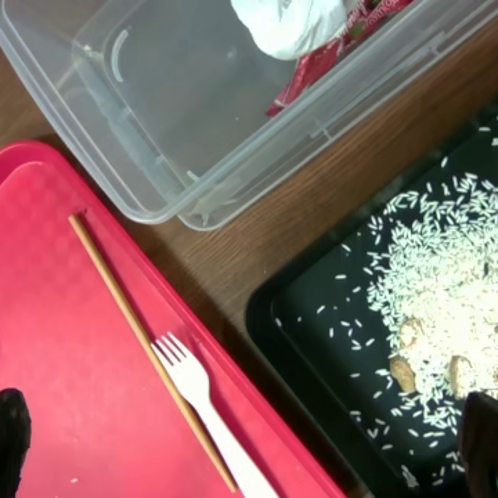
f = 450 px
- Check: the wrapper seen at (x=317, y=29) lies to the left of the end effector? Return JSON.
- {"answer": false}
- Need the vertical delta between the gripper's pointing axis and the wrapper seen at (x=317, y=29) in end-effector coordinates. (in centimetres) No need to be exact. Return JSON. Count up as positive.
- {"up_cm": 8}
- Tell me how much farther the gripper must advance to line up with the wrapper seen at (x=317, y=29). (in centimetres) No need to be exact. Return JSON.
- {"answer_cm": 24}
